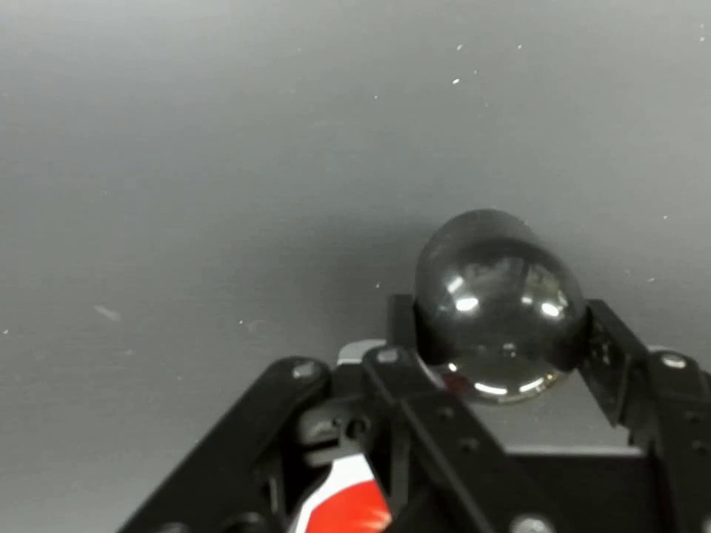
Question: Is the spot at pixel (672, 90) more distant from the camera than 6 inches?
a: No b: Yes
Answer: b

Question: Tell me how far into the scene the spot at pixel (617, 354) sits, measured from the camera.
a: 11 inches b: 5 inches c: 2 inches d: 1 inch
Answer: b

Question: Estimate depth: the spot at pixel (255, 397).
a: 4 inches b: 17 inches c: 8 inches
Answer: a

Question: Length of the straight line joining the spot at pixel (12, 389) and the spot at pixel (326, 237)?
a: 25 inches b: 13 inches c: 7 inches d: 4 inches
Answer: c

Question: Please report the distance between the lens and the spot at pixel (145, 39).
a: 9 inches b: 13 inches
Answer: a

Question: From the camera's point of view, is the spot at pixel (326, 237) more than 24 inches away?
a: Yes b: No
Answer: b

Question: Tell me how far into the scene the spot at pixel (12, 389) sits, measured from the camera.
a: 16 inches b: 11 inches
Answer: b

